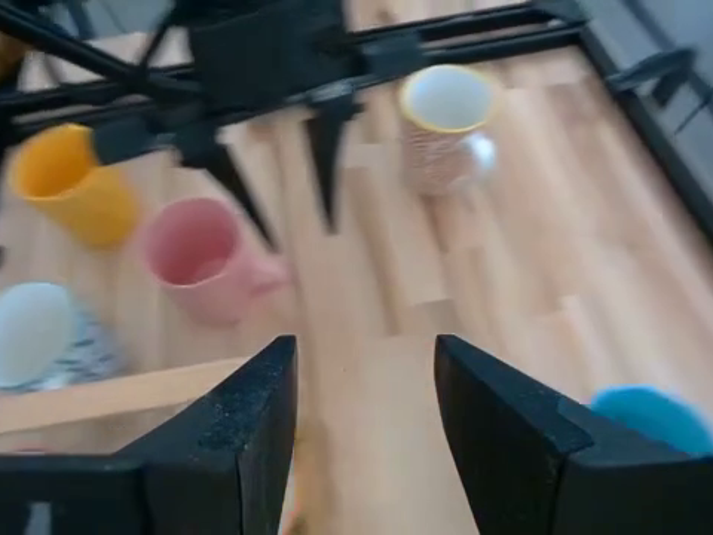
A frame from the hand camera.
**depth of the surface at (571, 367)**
42.4 centimetres

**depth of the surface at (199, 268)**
44.0 centimetres

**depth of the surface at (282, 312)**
45.3 centimetres

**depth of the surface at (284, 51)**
23.9 centimetres

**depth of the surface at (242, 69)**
23.9 centimetres

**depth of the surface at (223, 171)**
25.8 centimetres

